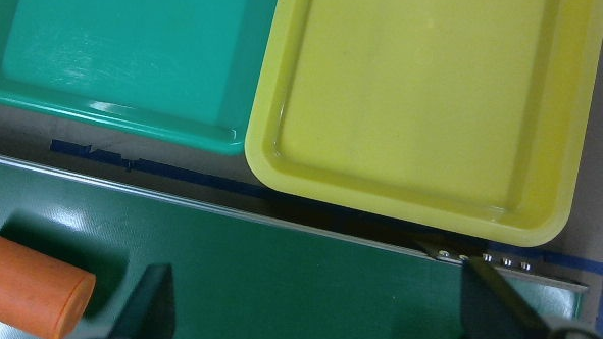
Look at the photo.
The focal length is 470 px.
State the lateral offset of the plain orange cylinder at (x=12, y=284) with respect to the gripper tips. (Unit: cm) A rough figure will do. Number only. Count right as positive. -18
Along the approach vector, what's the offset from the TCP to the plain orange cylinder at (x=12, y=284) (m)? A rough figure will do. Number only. 0.13
